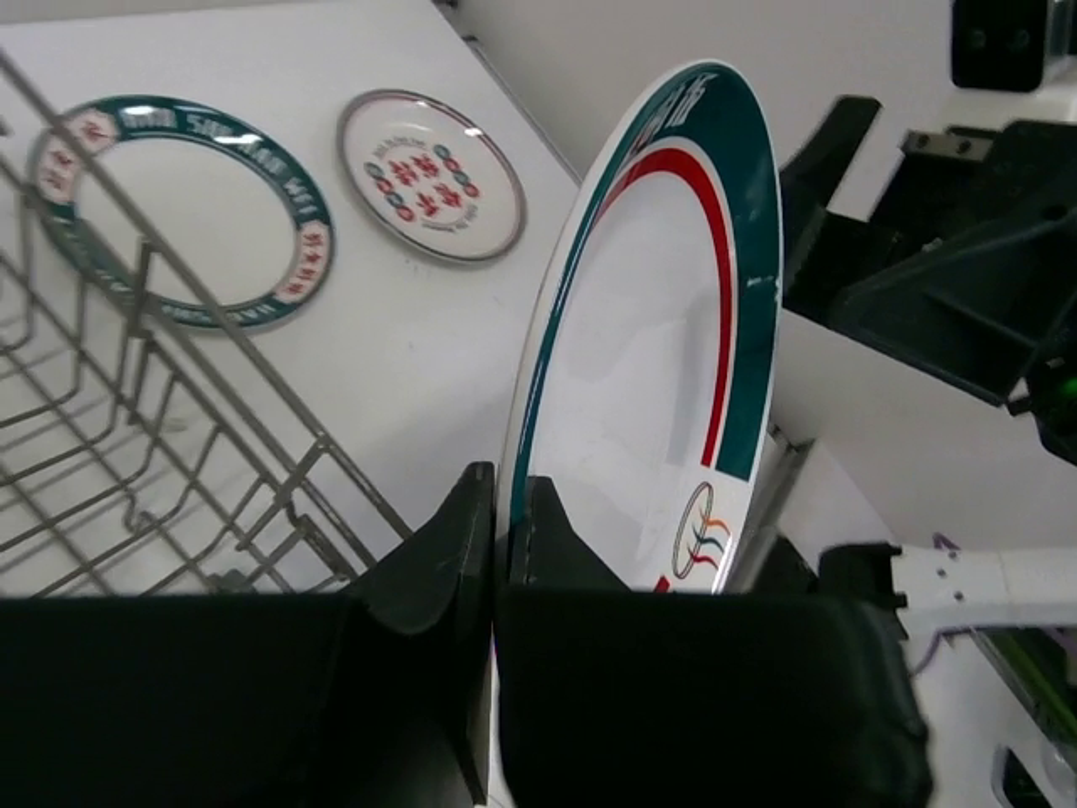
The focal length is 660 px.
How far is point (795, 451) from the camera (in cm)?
85.9
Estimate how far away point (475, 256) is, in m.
0.64
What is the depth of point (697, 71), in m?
0.15
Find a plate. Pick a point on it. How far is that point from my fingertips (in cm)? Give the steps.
Where the fingertips would meet: at (511, 484), depth ≈ 14.9 cm
Plate: at (424, 169), depth ≈ 65.4 cm
Ahead = object depth - fingertip depth = 65.4 - 14.9 = 50.5 cm
Right of the fingertips ≈ -10.7 cm
Down from the fingertips ≈ -25.5 cm
Straight-line distance = √(ahead² + right² + down²) = √(50.5² + (-10.7)² + (-25.5)²) = 57.6 cm
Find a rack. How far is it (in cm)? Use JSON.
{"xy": [162, 472], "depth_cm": 41.1}
